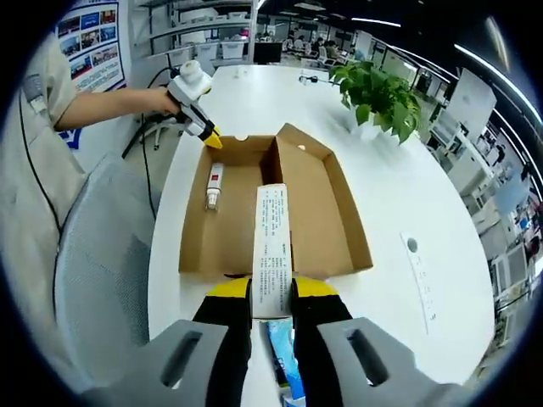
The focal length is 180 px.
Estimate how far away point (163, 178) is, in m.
1.376
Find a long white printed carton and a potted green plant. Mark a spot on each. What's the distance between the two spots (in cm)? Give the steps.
Long white printed carton: at (271, 246), depth: about 12.9 cm
Potted green plant: at (377, 89), depth: about 40.0 cm
Gap in the image plane: about 49.5 cm
Depth gap = 40.0 - 12.9 = 27.1 cm
Distance = sqrt(gap in the image plane^2 + depth gap^2) = sqrt(49.5^2 + 27.1^2) = 56.4 cm
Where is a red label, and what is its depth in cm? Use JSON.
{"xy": [215, 177], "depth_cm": 37.2}
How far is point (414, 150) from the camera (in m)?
0.639
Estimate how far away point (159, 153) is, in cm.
154.8
